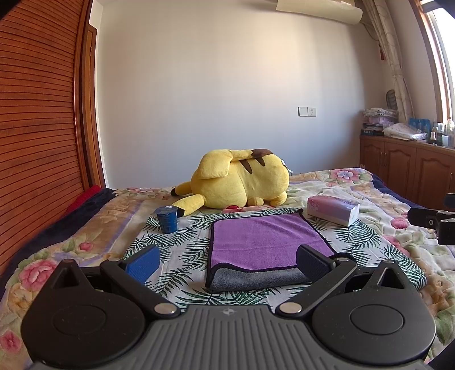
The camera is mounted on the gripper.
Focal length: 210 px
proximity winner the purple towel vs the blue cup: the purple towel
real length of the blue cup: 7.8 cm
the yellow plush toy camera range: 75.8 cm
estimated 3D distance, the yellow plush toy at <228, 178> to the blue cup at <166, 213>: 28.4 cm
